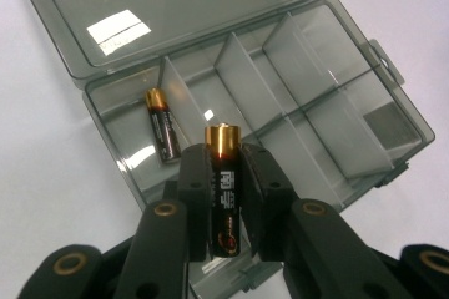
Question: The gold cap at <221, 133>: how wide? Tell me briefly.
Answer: Just about 0.5 inches.

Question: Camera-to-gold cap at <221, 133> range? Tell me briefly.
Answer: It's about 3.6 inches away.

